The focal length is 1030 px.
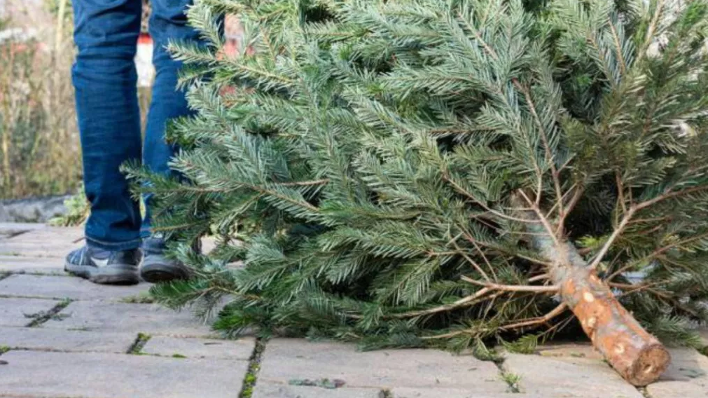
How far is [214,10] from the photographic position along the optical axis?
10.8 feet

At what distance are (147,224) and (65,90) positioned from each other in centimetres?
466

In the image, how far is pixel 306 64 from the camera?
2968 millimetres

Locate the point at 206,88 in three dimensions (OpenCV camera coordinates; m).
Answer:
(-0.44, -0.33, 3.05)

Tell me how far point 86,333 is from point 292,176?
2.33ft

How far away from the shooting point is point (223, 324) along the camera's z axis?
2866 millimetres

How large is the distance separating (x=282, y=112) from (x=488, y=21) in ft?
2.09

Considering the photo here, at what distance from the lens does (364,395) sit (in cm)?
232

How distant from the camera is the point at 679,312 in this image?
3083 millimetres

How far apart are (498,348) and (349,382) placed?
560 millimetres

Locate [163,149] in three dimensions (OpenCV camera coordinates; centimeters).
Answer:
(-65, -17, 354)

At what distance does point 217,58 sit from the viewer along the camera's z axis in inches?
125

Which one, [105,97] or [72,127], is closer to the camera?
[105,97]

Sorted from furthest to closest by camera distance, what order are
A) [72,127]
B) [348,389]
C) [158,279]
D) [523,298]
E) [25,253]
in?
[72,127], [25,253], [158,279], [523,298], [348,389]

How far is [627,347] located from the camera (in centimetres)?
248

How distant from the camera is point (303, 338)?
9.52 feet

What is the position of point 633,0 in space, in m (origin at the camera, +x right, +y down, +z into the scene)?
(0.73, -0.52, 2.68)

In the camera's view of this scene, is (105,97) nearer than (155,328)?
No

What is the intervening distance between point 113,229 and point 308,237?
105 cm

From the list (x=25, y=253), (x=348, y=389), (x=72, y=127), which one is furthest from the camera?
(x=72, y=127)

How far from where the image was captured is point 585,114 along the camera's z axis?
2709mm

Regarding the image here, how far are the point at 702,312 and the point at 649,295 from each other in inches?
10.4
